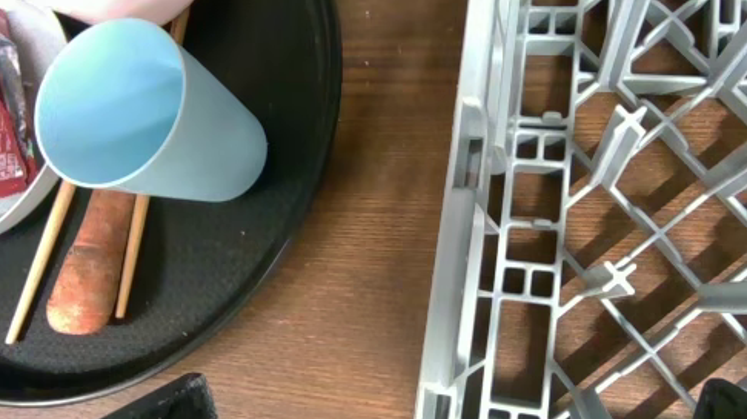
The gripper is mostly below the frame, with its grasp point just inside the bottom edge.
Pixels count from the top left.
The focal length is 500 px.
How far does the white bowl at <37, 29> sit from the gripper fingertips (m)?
0.394 meters away.
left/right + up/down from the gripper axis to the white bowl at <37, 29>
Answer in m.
Shift 0.275 meters left and 0.050 meters up.
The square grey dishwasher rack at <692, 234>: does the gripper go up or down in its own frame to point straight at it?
It's down.
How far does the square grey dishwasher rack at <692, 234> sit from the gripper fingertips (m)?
0.196 meters away.
